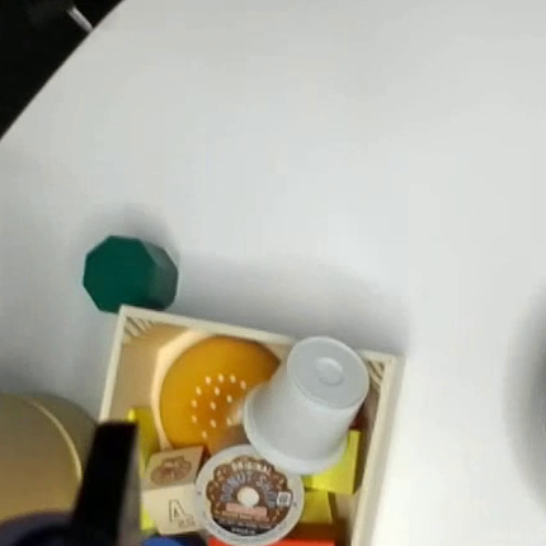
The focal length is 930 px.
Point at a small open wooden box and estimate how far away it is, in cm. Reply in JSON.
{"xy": [368, 498], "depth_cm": 43.0}
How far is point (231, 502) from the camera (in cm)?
42.8
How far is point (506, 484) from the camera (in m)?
0.45
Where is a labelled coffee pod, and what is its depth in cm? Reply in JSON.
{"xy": [248, 498], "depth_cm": 42.4}
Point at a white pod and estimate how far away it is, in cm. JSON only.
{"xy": [310, 399], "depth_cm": 39.2}
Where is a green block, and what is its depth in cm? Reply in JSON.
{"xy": [130, 274], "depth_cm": 44.9}
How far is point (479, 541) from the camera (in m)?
0.45
